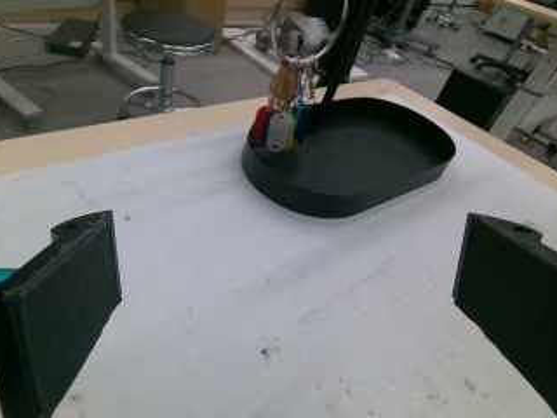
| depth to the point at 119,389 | 0.209 m. |
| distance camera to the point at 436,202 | 0.438 m. |
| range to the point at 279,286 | 0.294 m. |
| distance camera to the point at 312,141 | 0.470 m. |
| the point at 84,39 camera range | 1.948 m. |
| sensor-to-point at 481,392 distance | 0.270 m. |
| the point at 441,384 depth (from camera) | 0.267 m. |
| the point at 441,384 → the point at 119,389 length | 0.211 m. |
